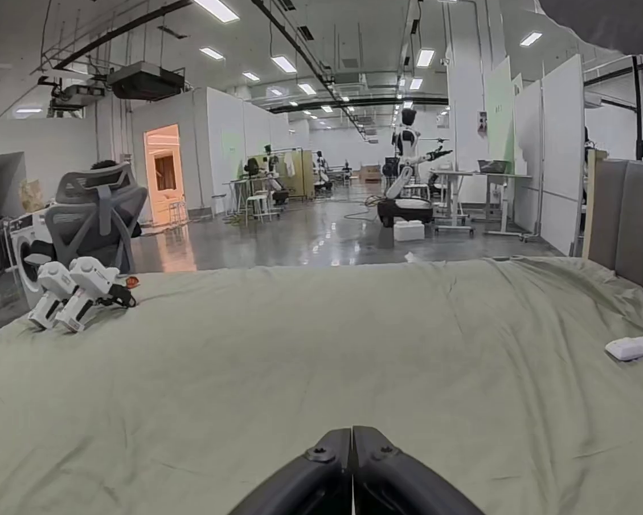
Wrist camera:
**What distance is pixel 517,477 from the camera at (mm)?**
234 mm.

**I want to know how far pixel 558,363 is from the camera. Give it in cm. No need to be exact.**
39 cm.

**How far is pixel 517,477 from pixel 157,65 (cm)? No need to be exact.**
818 cm.

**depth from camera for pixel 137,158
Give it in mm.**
6718 mm.

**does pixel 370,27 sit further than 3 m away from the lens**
Yes.

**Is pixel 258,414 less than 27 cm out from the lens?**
No.

